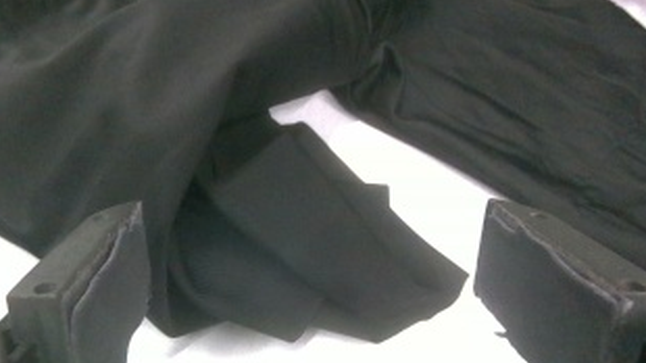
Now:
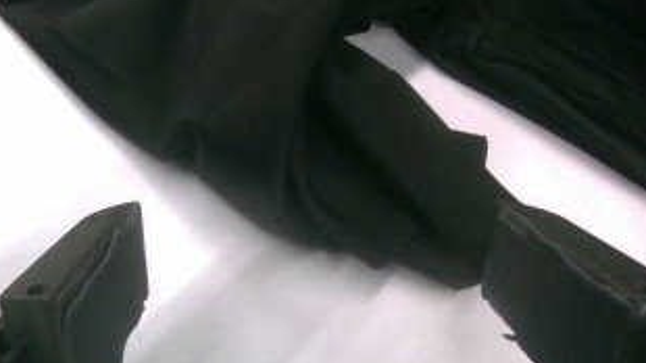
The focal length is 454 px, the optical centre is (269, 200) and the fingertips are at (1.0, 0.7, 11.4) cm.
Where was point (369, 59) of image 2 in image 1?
[284, 129]
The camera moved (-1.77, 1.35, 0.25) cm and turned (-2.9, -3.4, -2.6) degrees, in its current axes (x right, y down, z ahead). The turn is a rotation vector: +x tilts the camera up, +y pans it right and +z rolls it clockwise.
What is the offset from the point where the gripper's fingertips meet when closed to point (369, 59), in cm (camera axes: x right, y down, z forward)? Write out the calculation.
Same point in image 1: (284, 129)
Lens distortion: small
With the camera's turn undone = (284, 129) rotated by (2.9, 3.4, 2.6) degrees = (315, 106)
Shift in x = 315 - 369 = -54 px
Pixels from centre = 315 - 269 = 46 px
Depth = (focal length * move right - pixels from centre * move ahead) / shift = (454 * (-1.77) - 46 * 0.25) / (-54) = (-803.58 - 11.5) / (-54) = -815.08 / (-54) = 15.1 cm
Right of the camera = (x - centre x) * depth / focal length = (369 - 269) * 15.1 / 454 = 3.3 cm
Down from the camera = (y - centre y) * depth / focal length = (59 - 200) * 15.1 / 454 = -4.7 cm
From the fingertips = (right, down, depth) - fingertips = (3.3, -4.7, 15.1) - (1.0, 0.7, 11.4) = (2.3, -5.4, 3.7) cm
Is that point where the fingertips would close? no
